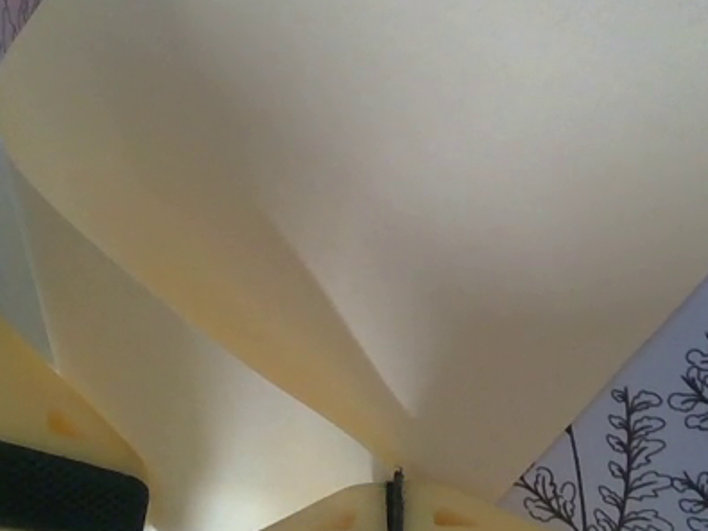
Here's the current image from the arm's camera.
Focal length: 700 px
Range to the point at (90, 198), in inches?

The point at (90, 198) sits about 4.5 in away.

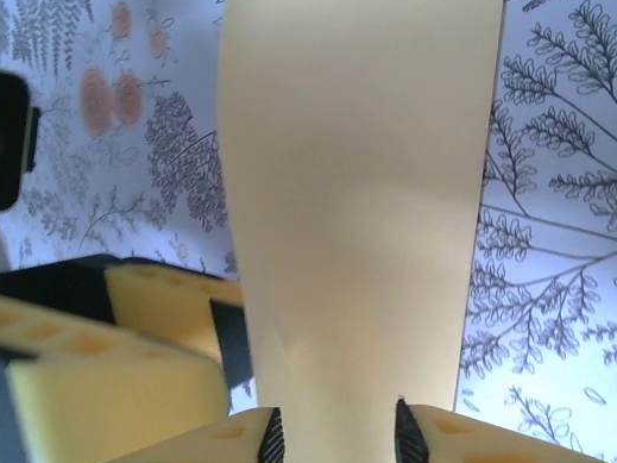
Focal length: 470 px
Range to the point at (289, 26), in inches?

The point at (289, 26) sits about 6.9 in away.

